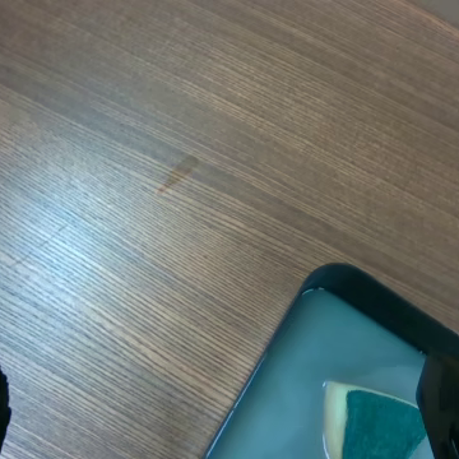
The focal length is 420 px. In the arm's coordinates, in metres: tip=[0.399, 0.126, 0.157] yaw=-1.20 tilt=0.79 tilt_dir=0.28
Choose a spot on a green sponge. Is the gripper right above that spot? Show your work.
Green sponge: pixel (372, 421)
Going straight down, the gripper lands at: (184, 373)
Error right in the image ≈ 0.102 m
Error up in the image ≈ -0.024 m
Image right, in the arm's axes = (cos(yaw), sin(yaw)) = (cos(-1.20), sin(-1.20)) = (0.362, -0.932)
Image up, in the arm's axes = (-sin(yaw), cos(yaw)) = (0.932, 0.362)
Move = error right × image right + error up × image up = 0.102 × (0.362, -0.932) + (-0.024) × (0.932, 0.362) = (0.015, -0.104) m
Target = tip + move = (0.399, 0.126) + (0.015, -0.104) = (0.414, 0.022) m
Length of the move = √(0.015² + (-0.104)²) = 0.105 m
Lined up (within 0.02 m)? 0.105 ≥ 0.02, so no
